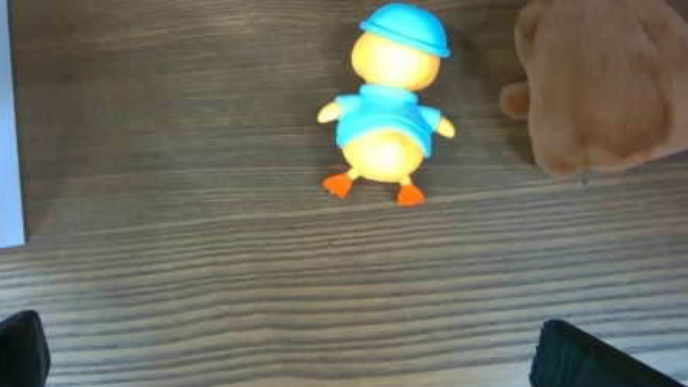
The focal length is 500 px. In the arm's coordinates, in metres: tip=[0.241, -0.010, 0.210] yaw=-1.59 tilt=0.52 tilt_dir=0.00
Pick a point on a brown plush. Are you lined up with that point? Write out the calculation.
Brown plush: at (619, 99)
Where the gripper would land: (305, 241)
Gap right in the image ~ 0.153 m
Gap up in the image ~ 0.075 m
Image right, in the arm's axes = (cos(yaw), sin(yaw)) = (cos(-1.59), sin(-1.59)) = (-0.019, -1.000)
Image up, in the arm's axes = (-sin(yaw), cos(yaw)) = (1.000, -0.019)
Move = gap right * image right + gap up * image up = 0.153 * (-0.019, -1.000) + 0.075 * (1.000, -0.019) = (0.072, -0.154) m
Target = tip + move = (0.241, -0.010) + (0.072, -0.154) = (0.313, -0.164) m
Distance to move = sqrt(0.072**2 + (-0.154)**2) = 0.170 m
Lined up (within 0.02 m)? 0.170 >= 0.02, so no
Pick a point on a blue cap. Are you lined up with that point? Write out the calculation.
Blue cap: at (405, 23)
Where the gripper would land: (305, 241)
Gap right in the image ~ 0.055 m
Gap up in the image ~ 0.123 m
Image right, in the arm's axes = (cos(yaw), sin(yaw)) = (cos(-1.59), sin(-1.59)) = (-0.019, -1.000)
Image up, in the arm's axes = (-sin(yaw), cos(yaw)) = (1.000, -0.019)
Move = gap right * image right + gap up * image up = 0.055 * (-0.019, -1.000) + 0.123 * (1.000, -0.019) = (0.122, -0.057) m
Target = tip + move = (0.241, -0.010) + (0.122, -0.057) = (0.363, -0.067) m
Distance to move = sqrt(0.122**2 + (-0.057)**2) = 0.135 m
Lined up (within 0.02 m)? 0.135 >= 0.02, so no
